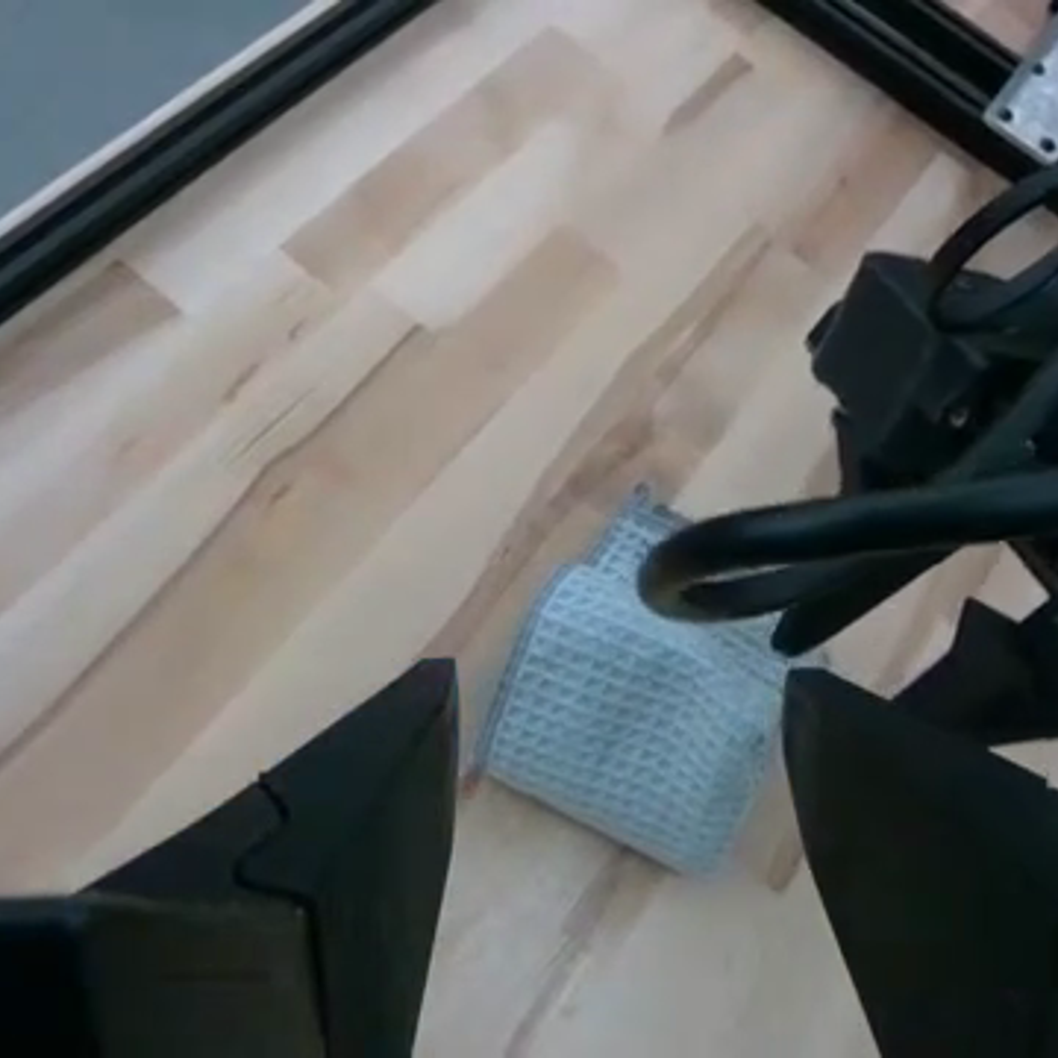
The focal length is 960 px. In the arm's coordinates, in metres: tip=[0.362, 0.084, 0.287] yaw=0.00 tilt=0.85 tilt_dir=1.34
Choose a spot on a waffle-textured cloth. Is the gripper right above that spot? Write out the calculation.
Waffle-textured cloth: at (630, 736)
Going straight down, the gripper lands at: (385, 923)
Error right in the image ≈ 0.077 m
Error up in the image ≈ 0.059 m
Image right, in the arm's axes = (cos(yaw), sin(yaw)) = (cos(0.00), sin(0.00)) = (1.000, 0.000)
Image up, in the arm's axes = (-sin(yaw), cos(yaw)) = (0.000, 1.000)
Move = error right × image right + error up × image up = 0.077 × (1.000, 0.000) + 0.059 × (0.000, 1.000) = (0.077, 0.059) m
Target = tip + move = (0.362, 0.084) + (0.077, 0.059) = (0.439, 0.143) m
Distance to move = √(0.077² + 0.059²) = 0.097 m
Lined up (within 0.02 m)? 0.097 ≥ 0.02, so no
